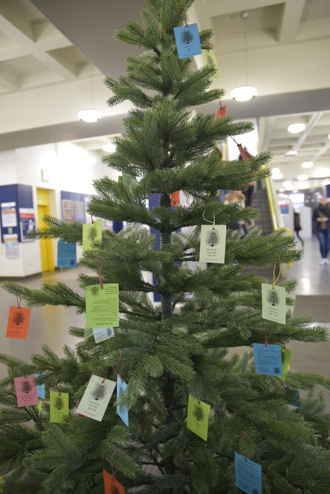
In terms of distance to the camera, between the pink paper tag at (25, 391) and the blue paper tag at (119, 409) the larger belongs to the pink paper tag.
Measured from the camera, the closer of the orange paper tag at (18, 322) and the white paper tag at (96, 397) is the white paper tag.
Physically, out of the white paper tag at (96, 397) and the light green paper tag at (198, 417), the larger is the light green paper tag.
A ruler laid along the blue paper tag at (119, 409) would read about 10 centimeters.
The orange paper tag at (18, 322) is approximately 6 centimeters in width.
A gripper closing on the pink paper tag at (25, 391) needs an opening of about 6 centimeters.
